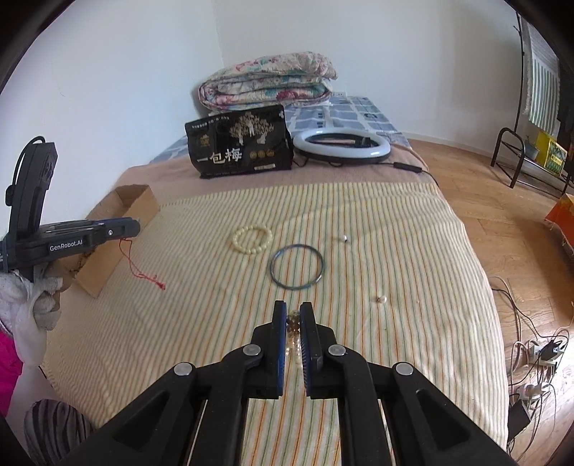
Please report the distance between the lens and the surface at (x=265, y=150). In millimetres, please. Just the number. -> 432
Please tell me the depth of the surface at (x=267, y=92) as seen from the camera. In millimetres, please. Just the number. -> 948
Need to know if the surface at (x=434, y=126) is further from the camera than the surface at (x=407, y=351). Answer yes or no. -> yes
